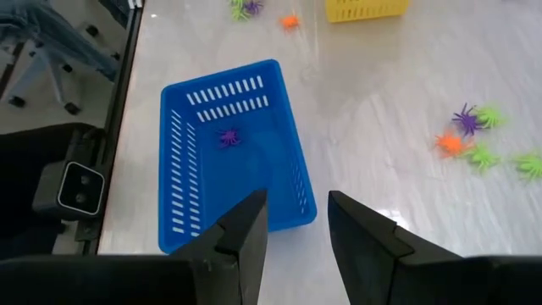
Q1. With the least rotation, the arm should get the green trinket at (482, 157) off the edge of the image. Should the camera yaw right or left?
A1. left

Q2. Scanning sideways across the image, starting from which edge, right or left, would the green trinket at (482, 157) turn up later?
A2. left

